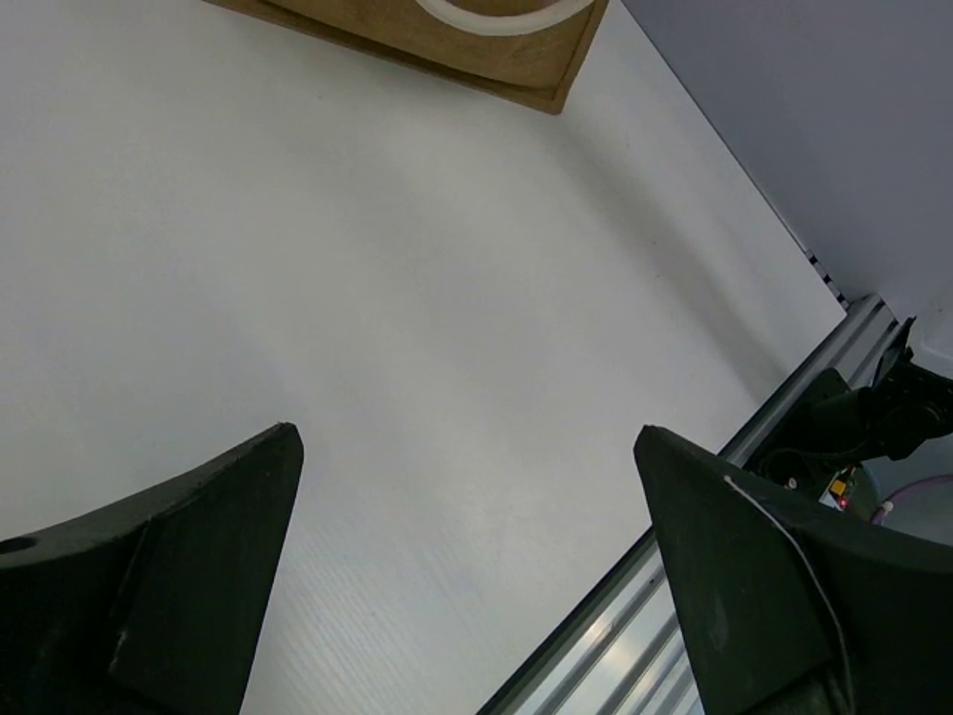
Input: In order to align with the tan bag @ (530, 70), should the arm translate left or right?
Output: Right.
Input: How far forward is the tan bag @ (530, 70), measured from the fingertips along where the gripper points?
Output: 43.5 cm.
